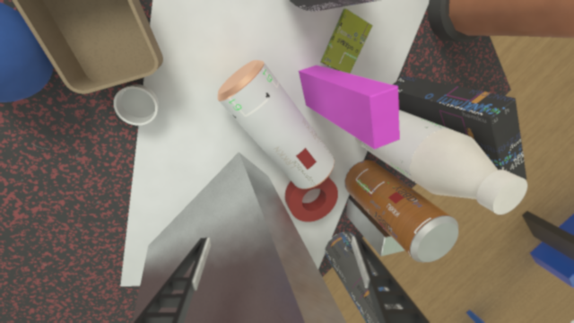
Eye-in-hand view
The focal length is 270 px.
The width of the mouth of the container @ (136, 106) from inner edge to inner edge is 0.030m.
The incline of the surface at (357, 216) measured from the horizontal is 90 degrees.
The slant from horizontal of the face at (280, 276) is 90 degrees.
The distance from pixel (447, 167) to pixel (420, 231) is 0.063m.
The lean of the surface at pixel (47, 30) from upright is 0 degrees.
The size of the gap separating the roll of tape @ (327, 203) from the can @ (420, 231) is 0.016m.
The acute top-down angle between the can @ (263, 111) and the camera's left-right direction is 53 degrees.
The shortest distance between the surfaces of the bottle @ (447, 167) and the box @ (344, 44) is 0.049m.
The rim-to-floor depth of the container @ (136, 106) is 0.016m.
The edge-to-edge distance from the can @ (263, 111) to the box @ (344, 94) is 0.012m.
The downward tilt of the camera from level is 60 degrees.
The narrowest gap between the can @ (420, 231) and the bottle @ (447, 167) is 0.015m.
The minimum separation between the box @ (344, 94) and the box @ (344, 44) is 0.005m.
